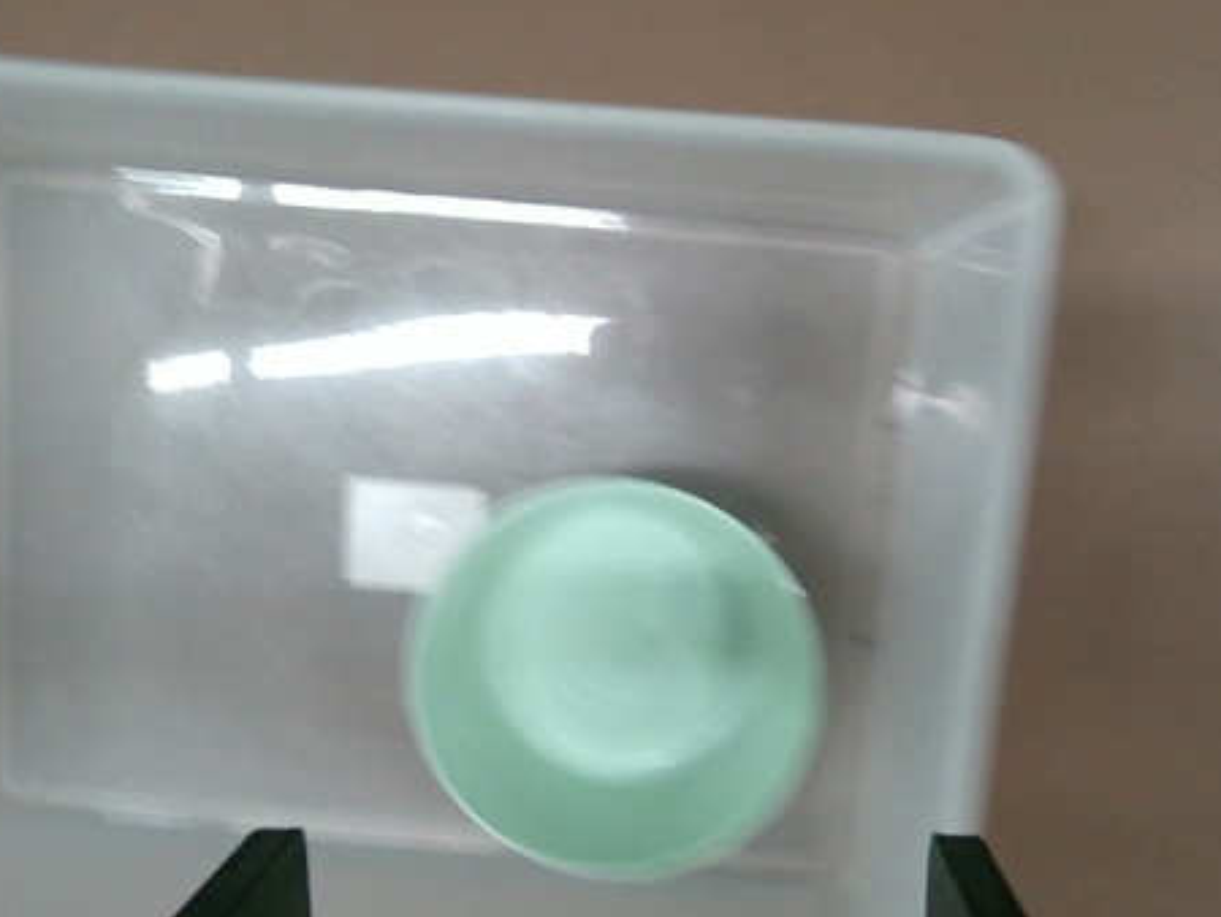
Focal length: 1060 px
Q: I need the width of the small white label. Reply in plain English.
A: The small white label is roughly 4.4 centimeters across.
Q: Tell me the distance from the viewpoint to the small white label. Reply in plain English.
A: The small white label lies at roughly 34.9 centimeters from the camera.
